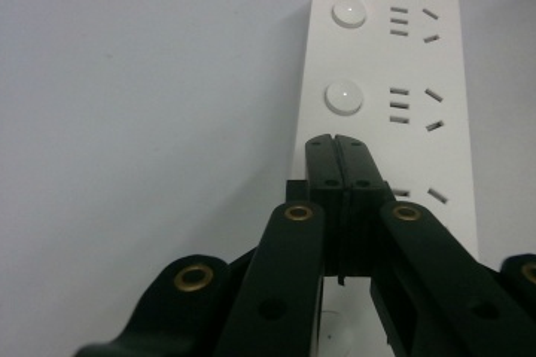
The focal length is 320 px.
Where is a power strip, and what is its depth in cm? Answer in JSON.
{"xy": [383, 89], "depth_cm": 13.0}
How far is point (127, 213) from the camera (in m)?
0.134
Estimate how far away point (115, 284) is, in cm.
12.5
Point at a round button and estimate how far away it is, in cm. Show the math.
Location: (343, 92)
Opposite edges: (325, 98), (362, 98)
Span in pixels = 362 - 325 = 37 px
Actual span ~ 1.5 cm
Depth = focal length * actual span / span in pixels = 320 * 1.5 / 37 = 13.0 cm
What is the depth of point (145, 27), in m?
0.165
